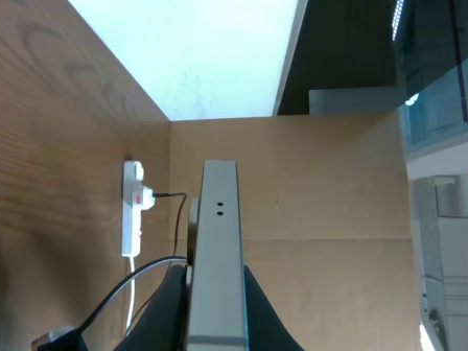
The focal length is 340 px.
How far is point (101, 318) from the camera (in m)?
0.612
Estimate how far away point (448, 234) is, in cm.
281.5
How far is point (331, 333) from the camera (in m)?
1.016
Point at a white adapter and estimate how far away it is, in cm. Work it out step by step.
Pixel: (137, 193)
Edge pixels: (138, 162), (138, 254)
Apparent size = 254 - 162 = 92 px
Real size: about 20.5 cm
Distance = focal length * real size / apparent size = 340 * 20.5 / 92 = 75.8 cm
